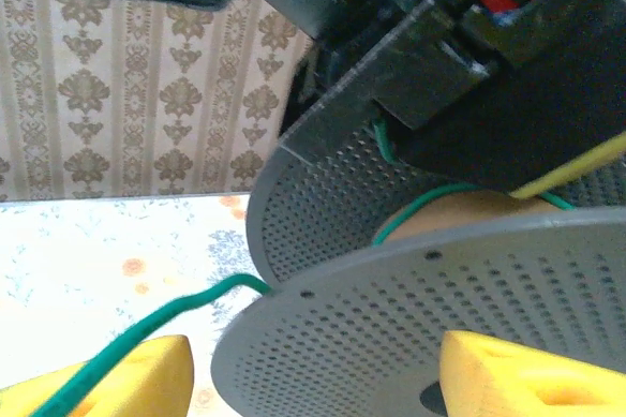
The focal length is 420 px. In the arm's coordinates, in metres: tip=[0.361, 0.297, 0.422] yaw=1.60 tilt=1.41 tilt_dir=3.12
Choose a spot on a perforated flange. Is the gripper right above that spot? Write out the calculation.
Perforated flange: at (328, 362)
Going straight down, the gripper lands: below the image
Offset right in the image ≈ 0.013 m
Offset up in the image ≈ 0.018 m
Image right, in the arm's axes = (cos(yaw), sin(yaw)) = (cos(1.60), sin(1.60)) = (-0.029, 1.000)
Image up, in the arm's axes = (-sin(yaw), cos(yaw)) = (-1.000, -0.029)
Move = offset right × image right + offset up × image up = 0.013 × (-0.029, 1.000) + 0.018 × (-1.000, -0.029) = (-0.018, 0.012) m
Goal = tip + move = (0.361, 0.297) + (-0.018, 0.012) = (0.343, 0.309) m
Length of the move = √((-0.018)² + 0.012²) = 0.022 m
Lined up (within 0.02 m)? 0.022 ≥ 0.02, so no
